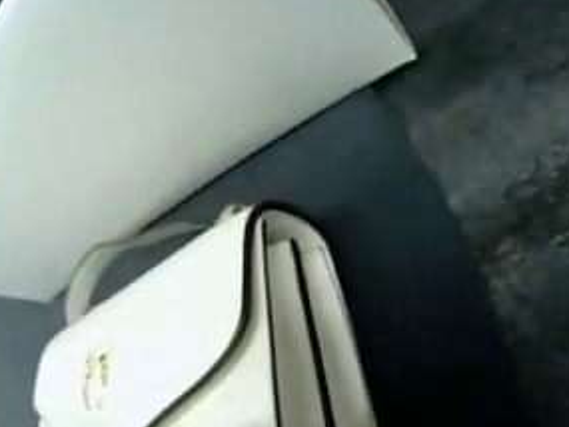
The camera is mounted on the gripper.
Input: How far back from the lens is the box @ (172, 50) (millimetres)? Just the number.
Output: 166
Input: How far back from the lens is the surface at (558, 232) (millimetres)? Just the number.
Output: 124
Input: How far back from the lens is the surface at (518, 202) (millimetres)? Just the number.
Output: 136
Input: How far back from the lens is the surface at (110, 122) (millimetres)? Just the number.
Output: 195
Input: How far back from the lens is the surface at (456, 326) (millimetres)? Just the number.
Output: 138
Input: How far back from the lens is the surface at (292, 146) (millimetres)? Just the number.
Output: 213
